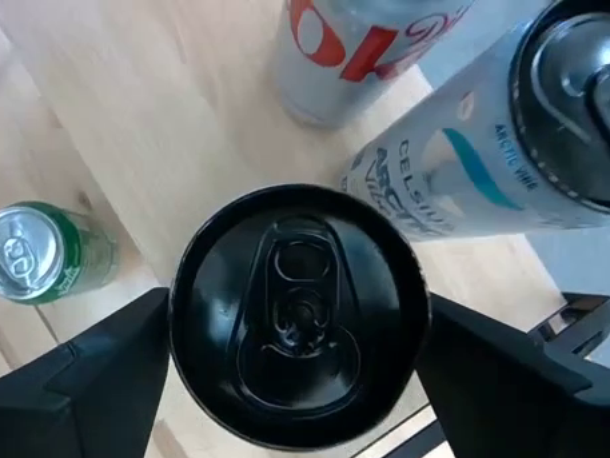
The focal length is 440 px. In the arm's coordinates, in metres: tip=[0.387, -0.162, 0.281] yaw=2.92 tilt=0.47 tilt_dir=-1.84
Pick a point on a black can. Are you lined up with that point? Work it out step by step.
Black can: at (292, 314)
Where the gripper would land: (298, 309)
Gap right in the image ≈ -0.003 m
Gap up in the image ≈ 0.000 m
Image right, in the arm's axes = (cos(yaw), sin(yaw)) = (cos(2.92), sin(2.92)) = (-0.976, 0.220)
Image up, in the arm's axes = (-sin(yaw), cos(yaw)) = (-0.220, -0.976)
Move = gap right × image right + gap up × image up = -0.003 × (-0.976, 0.220) + 0.000 × (-0.220, -0.976) = (0.003, -0.001) m
Target = tip + move = (0.387, -0.162) + (0.003, -0.001) = (0.390, -0.163) m
Length of the move = √(0.003² + (-0.001)²) = 0.003 m
Lined up (within 0.02 m)? 0.003 < 0.02, so yes
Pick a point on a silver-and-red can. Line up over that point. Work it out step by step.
Silver-and-red can: at (359, 54)
Where the gripper would land: (298, 309)
Gap right in the image ≈ 0.028 m
Gap up in the image ≈ 0.092 m
Image right, in the arm's axes = (cos(yaw), sin(yaw)) = (cos(2.92), sin(2.92)) = (-0.976, 0.220)
Image up, in the arm's axes = (-sin(yaw), cos(yaw)) = (-0.220, -0.976)
Move = gap right × image right + gap up × image up = 0.028 × (-0.976, 0.220) + 0.092 × (-0.220, -0.976) = (-0.048, -0.084) m
Target = tip + move = (0.387, -0.162) + (-0.048, -0.084) = (0.339, -0.246) m
Length of the move = √((-0.048)² + (-0.084)²) = 0.097 m
Lined up before moving (within 0.02 m)? 0.097 ≥ 0.02, so no
